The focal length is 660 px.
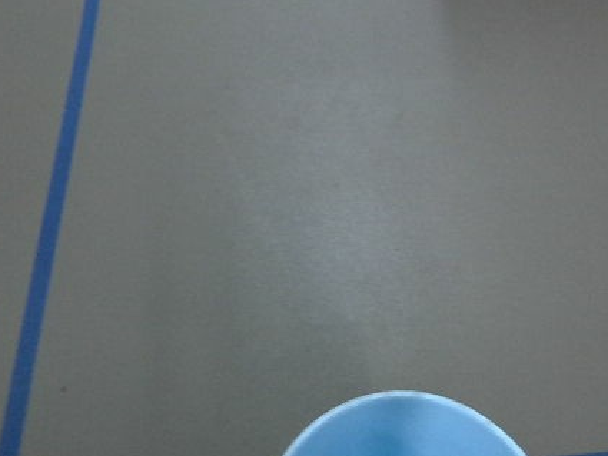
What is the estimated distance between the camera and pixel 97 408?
298 mm

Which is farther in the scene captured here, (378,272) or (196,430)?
(378,272)

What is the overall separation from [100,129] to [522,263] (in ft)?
0.802

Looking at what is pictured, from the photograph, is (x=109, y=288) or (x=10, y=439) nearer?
(x=10, y=439)

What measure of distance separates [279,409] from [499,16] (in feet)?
0.961

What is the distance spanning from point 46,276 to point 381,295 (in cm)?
16.6

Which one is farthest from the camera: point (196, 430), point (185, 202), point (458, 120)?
point (458, 120)

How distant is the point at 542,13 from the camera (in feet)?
1.416

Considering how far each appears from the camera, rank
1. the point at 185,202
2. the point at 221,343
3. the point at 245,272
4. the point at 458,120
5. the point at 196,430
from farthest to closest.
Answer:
the point at 458,120 → the point at 185,202 → the point at 245,272 → the point at 221,343 → the point at 196,430

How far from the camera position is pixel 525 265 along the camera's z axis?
0.330 m

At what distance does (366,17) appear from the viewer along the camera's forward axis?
1.418 ft

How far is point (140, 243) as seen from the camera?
1.128ft

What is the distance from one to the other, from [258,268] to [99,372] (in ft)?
0.292

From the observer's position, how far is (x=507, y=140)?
0.375 m

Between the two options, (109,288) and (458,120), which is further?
(458,120)

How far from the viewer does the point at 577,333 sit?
1.013ft

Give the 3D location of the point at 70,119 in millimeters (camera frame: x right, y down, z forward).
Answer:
(-133, -62, 391)

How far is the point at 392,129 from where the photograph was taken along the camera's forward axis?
381 millimetres

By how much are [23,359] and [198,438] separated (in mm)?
92

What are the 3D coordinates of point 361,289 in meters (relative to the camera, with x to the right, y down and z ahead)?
(0.028, 0.031, 0.325)

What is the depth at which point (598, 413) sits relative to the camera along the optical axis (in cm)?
28.7

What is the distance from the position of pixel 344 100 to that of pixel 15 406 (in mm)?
237

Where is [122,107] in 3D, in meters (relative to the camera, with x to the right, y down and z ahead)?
(-0.105, -0.069, 0.395)
